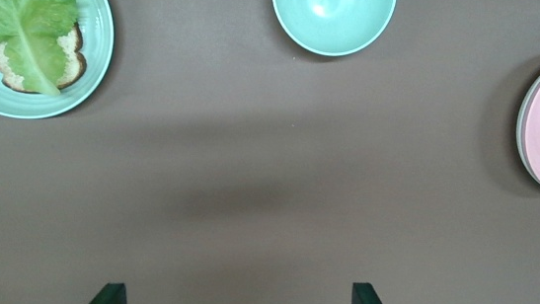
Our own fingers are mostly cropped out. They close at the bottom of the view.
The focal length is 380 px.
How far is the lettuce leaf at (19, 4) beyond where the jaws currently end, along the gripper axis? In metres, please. 0.246 m ahead.
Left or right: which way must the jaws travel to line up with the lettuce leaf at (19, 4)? The answer is left.
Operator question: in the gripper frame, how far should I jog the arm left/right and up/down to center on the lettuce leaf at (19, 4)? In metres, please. You'd move 0.245 m to the left and 0.190 m up.
